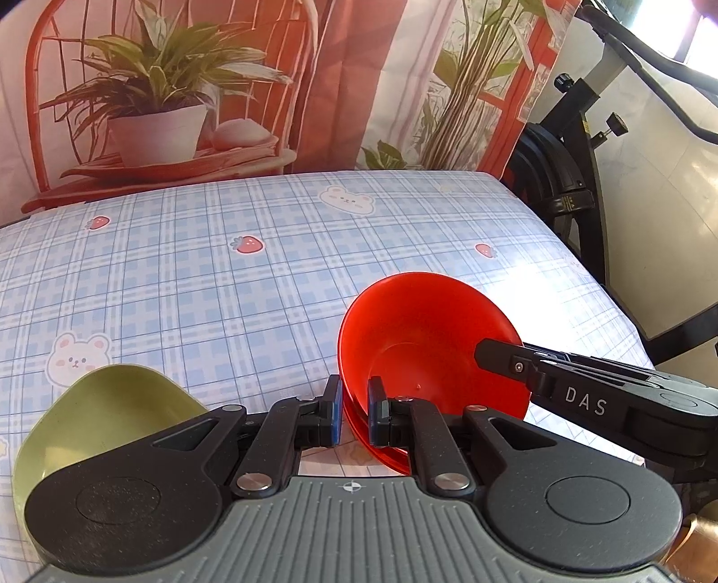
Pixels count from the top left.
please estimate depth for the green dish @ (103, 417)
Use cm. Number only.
16.4
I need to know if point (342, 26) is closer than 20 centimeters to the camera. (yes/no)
no
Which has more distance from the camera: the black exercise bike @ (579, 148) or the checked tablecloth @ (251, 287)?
black exercise bike
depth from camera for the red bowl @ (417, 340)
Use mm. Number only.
210
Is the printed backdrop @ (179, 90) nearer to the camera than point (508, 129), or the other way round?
printed backdrop @ (179, 90)
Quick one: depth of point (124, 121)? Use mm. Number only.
324
